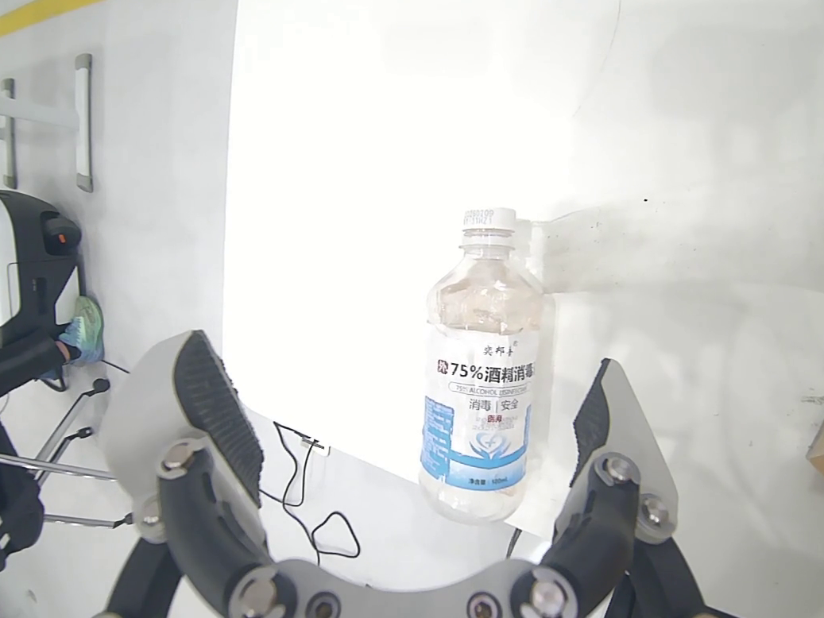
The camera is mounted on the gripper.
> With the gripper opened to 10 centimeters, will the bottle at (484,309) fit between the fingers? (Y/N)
Y.
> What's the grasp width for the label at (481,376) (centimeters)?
6 centimeters.
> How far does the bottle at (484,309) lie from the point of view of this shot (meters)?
0.20 meters.
